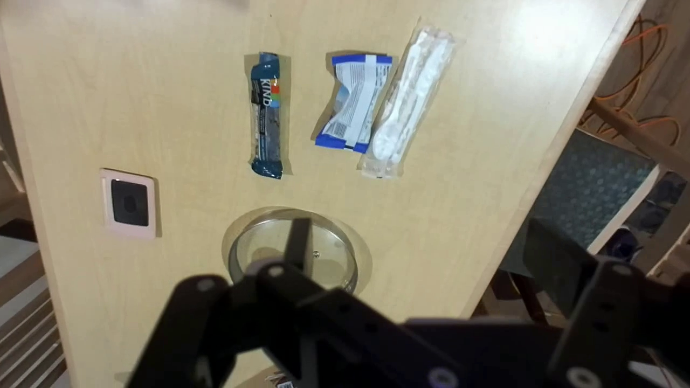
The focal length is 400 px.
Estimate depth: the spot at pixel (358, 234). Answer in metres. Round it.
0.62 m
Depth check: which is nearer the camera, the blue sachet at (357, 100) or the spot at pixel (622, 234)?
The blue sachet at (357, 100)
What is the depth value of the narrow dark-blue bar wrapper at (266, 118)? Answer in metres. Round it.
0.51 m
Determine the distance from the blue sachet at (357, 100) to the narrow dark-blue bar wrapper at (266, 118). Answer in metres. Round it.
0.12 m
